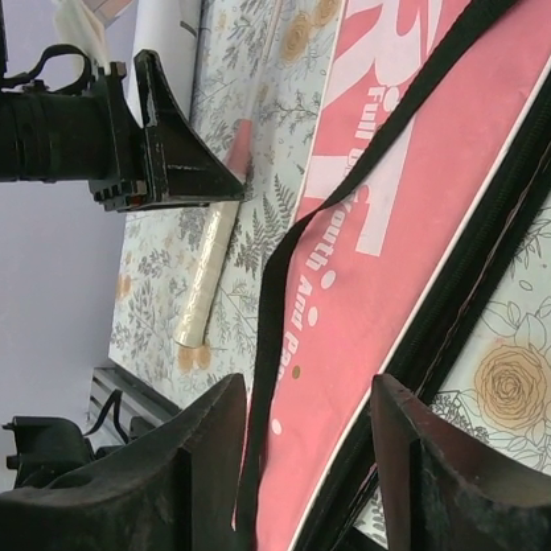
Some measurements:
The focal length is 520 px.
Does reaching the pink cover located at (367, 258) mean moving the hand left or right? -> right
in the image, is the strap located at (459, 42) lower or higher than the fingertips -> higher
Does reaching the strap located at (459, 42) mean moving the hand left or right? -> right
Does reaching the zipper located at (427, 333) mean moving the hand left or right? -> right
